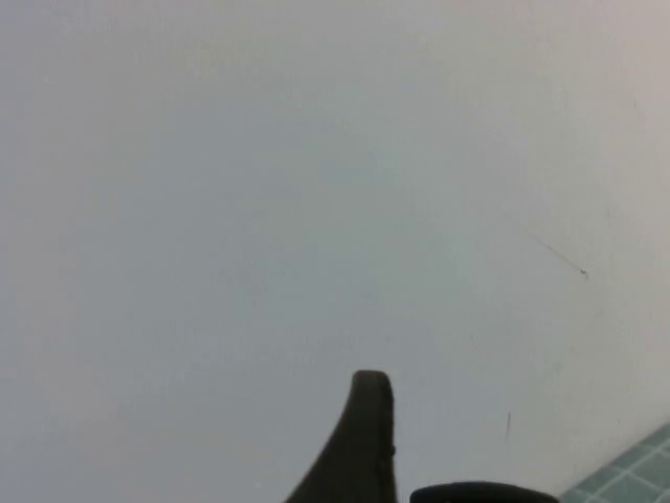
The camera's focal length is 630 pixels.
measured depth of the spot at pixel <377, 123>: 17 inches
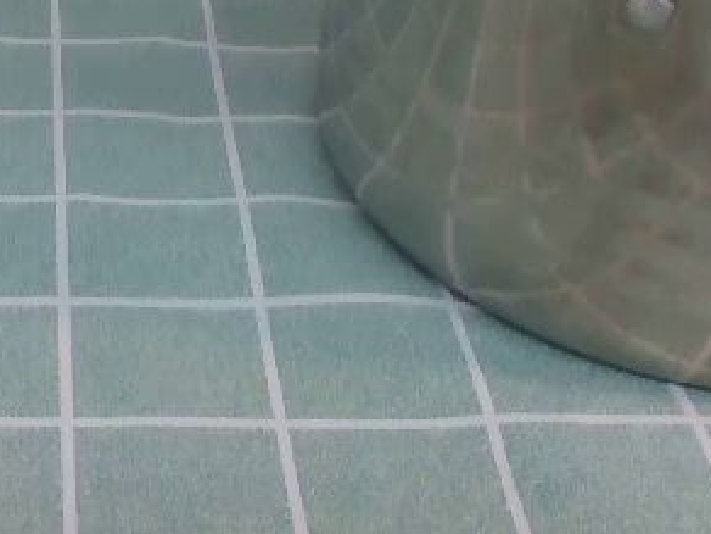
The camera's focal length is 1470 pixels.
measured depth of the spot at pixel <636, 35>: 13 inches
